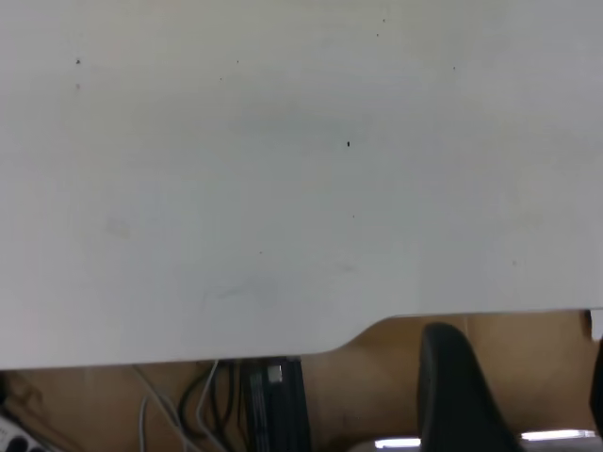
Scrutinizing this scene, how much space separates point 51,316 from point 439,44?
35.8 centimetres

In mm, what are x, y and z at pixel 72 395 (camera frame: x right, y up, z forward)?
(-390, -271, 965)

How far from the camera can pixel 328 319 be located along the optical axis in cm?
41.6

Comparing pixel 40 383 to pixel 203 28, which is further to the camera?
pixel 40 383

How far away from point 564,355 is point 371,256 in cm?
80.0

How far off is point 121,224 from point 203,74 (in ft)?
0.431

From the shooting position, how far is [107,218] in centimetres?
42.2

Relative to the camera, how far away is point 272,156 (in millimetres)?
437

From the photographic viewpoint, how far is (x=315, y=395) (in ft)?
3.320

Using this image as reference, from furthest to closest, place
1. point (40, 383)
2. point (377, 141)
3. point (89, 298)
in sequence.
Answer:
point (40, 383) > point (377, 141) > point (89, 298)

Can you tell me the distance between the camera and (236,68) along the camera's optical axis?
45.0cm

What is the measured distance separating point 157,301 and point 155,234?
0.049 m

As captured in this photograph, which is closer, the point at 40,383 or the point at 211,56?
the point at 211,56

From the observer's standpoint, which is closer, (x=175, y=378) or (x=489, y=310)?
(x=489, y=310)

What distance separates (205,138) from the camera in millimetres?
437

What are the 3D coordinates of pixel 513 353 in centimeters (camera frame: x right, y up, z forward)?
(37.5, -22.2, 106.5)

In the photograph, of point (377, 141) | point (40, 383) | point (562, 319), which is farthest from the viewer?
point (562, 319)

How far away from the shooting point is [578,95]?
0.464 meters

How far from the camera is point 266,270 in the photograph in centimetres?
42.1

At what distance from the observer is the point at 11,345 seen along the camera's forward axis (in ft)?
1.319

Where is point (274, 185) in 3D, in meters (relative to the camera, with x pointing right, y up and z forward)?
(-0.025, 0.036, 0.433)

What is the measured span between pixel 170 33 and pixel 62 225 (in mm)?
169

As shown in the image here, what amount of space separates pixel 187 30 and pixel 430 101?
197 millimetres
